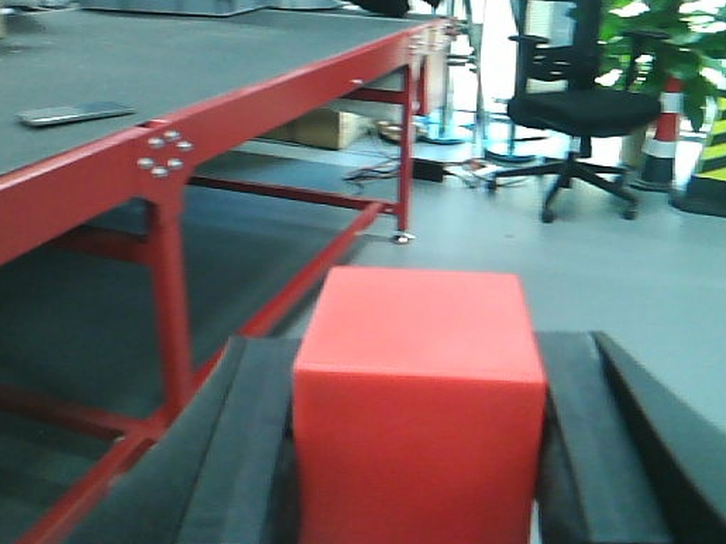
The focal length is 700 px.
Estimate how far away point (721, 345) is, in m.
1.929
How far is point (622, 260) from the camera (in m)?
2.425
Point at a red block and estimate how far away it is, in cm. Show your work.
Location: (419, 393)
Endpoints: (293, 409), (543, 409)
Apparent size = 543 − 293 = 250 px
Physical size ≈ 3.1 cm
Depth = focal length × physical size ÷ apparent size = 700 × 3.1 ÷ 250 = 8.7 cm
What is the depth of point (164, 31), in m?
2.065
